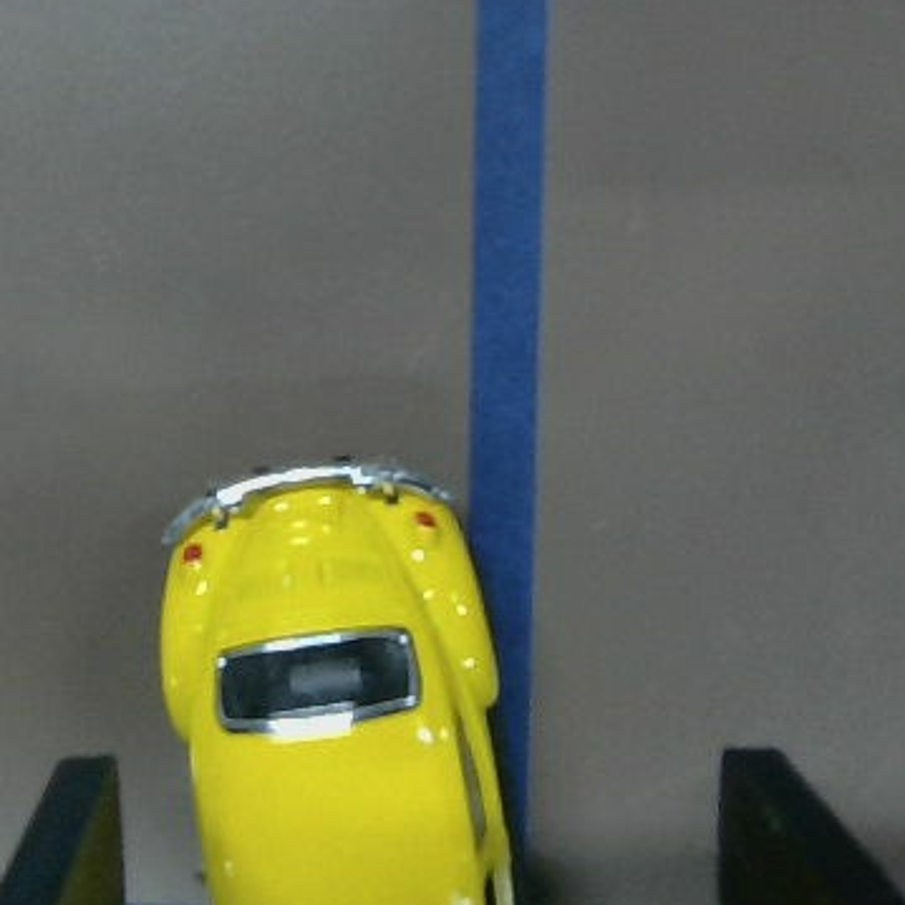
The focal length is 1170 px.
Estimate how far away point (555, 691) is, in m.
0.181
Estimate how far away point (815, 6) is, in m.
0.164
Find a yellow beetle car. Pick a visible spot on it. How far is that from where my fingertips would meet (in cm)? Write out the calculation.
Where the fingertips would meet: pixel (414, 795), depth ~ 16.0 cm
Yellow beetle car: pixel (326, 636), depth ~ 15.4 cm
Ahead = object depth - fingertip depth = 15.4 - 16.0 = -0.6 cm
Right of the fingertips ~ -1.2 cm
Down from the fingertips ~ -2.3 cm
Distance = sqrt(ahead**2 + right**2 + down**2) = sqrt((-0.6)**2 + (-1.2)**2 + (-2.3)**2) = 2.7 cm
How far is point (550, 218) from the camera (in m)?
0.170
